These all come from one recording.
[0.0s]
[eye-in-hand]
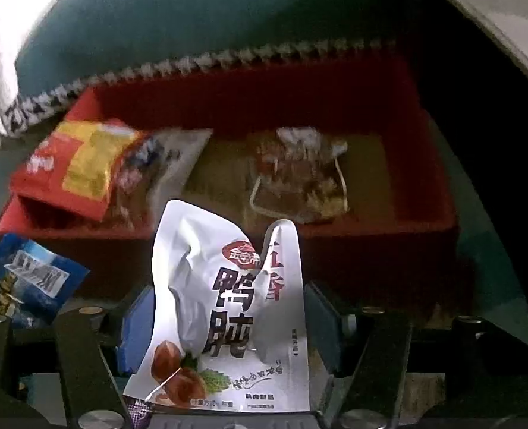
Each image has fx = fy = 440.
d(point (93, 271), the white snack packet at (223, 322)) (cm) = 15.9
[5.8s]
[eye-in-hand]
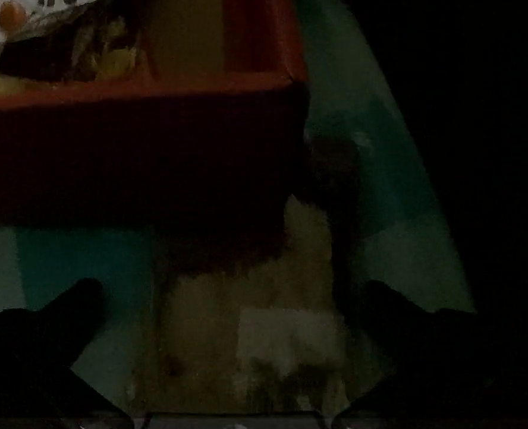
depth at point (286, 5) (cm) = 11.6
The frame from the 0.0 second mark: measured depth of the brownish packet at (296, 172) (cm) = 30.9
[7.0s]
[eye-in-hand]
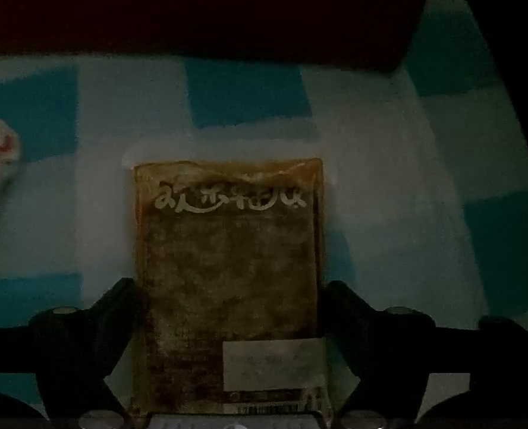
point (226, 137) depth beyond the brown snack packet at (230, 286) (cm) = 5.9
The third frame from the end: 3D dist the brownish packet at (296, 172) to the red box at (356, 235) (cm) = 10.1
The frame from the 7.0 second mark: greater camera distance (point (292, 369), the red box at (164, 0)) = red box at (164, 0)
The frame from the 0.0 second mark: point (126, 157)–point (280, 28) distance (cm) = 17.1
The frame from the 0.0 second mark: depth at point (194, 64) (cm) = 36.5
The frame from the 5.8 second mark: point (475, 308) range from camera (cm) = 16.1
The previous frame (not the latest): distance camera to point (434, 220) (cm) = 17.6
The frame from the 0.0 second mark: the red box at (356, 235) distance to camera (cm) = 22.0
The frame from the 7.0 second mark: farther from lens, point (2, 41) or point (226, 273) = point (2, 41)
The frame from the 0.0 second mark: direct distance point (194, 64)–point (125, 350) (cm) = 31.6
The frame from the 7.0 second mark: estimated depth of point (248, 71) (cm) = 21.6
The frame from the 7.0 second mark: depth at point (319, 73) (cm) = 21.7
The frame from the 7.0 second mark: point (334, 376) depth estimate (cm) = 15.1
